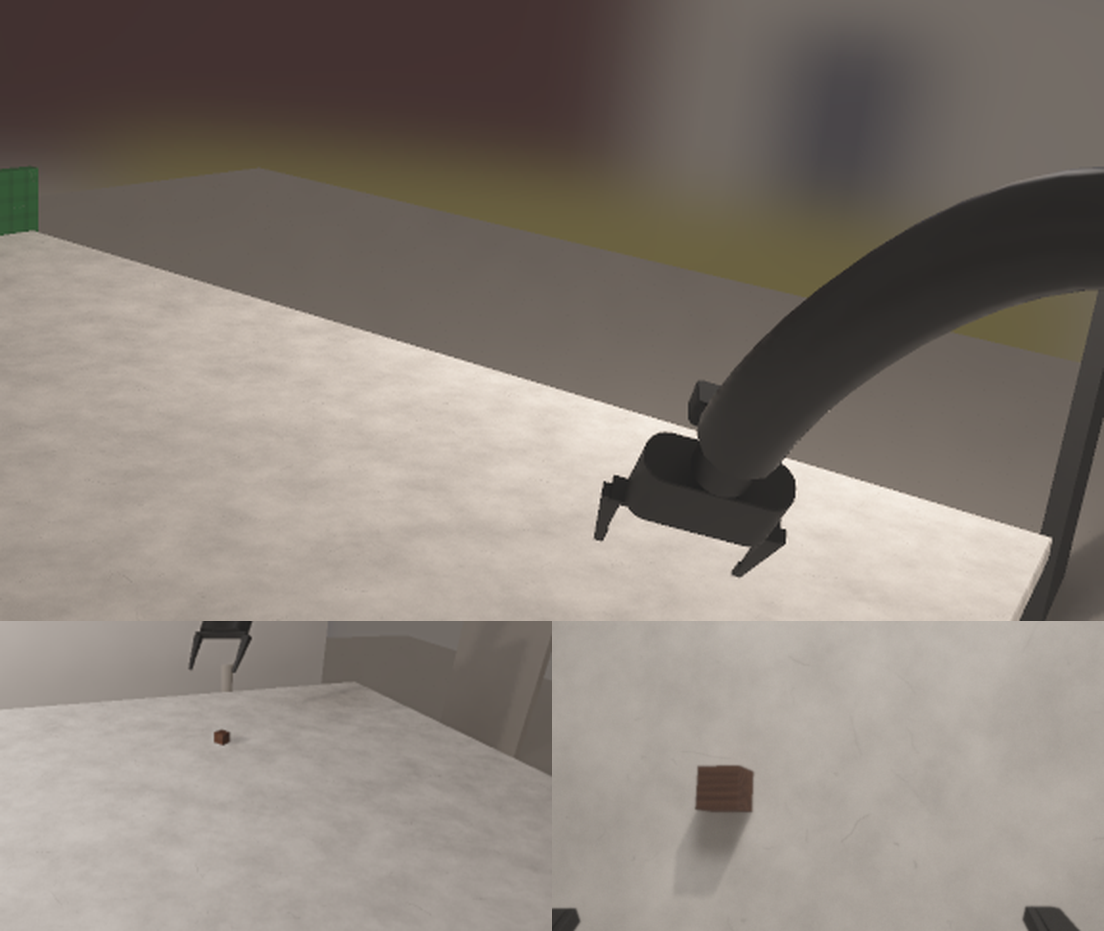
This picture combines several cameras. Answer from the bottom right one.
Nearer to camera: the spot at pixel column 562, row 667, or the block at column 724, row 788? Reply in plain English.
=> Going with the block at column 724, row 788.
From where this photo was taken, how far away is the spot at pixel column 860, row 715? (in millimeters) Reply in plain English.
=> Roughly 242 mm.
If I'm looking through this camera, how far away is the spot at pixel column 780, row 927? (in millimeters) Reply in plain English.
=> That's 234 mm.
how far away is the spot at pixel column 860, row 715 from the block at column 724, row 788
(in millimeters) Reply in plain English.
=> It comes to 83 mm.
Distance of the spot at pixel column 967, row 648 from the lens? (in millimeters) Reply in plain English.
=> Somewhere near 236 mm.
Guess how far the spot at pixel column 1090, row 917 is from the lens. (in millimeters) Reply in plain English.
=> Estimated at 209 mm.
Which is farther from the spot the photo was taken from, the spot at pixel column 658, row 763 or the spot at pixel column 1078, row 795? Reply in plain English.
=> Looks like the spot at pixel column 658, row 763.
